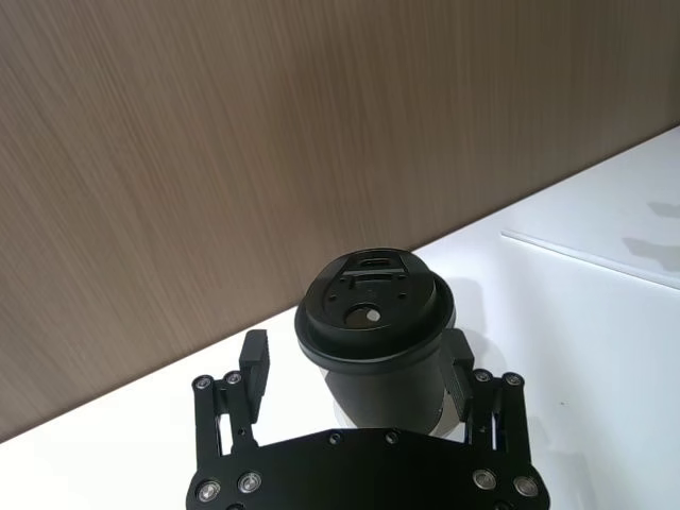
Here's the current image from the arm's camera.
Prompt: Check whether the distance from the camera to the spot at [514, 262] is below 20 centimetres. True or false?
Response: False.

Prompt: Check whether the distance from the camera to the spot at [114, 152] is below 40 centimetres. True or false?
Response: True.

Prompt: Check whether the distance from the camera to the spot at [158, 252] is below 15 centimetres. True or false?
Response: False.

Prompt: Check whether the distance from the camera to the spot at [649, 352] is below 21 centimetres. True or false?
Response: False.

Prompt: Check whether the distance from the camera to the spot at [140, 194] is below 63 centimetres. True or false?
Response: True.

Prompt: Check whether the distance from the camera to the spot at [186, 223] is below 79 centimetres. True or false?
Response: True.

